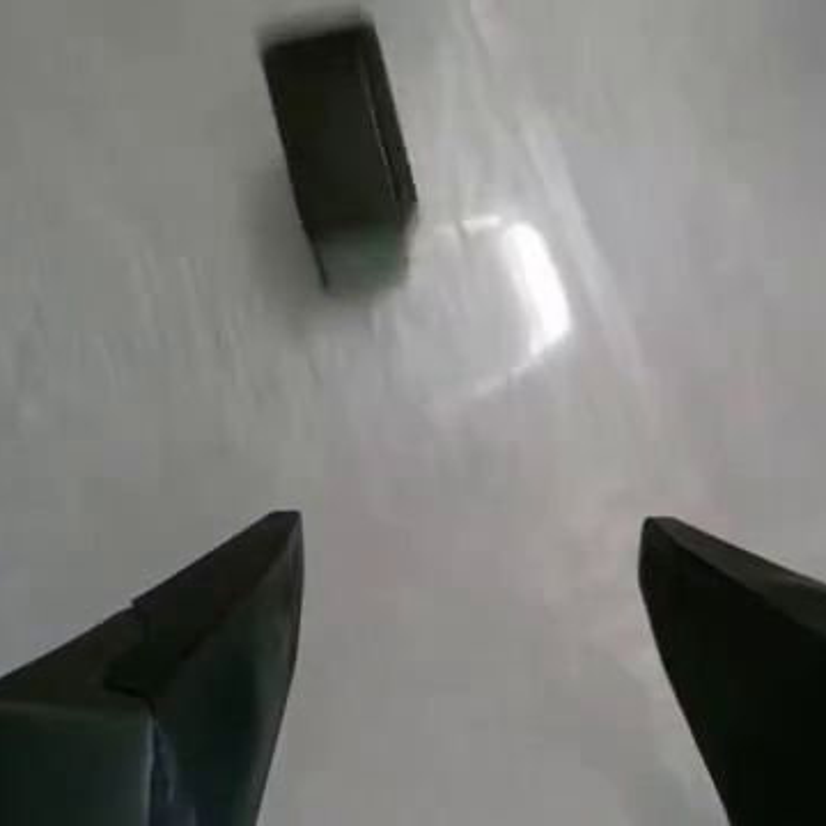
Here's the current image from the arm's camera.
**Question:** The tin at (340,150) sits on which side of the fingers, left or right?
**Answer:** left

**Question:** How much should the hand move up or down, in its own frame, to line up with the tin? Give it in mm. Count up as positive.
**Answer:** +53

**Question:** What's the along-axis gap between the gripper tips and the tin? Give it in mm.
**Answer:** 128

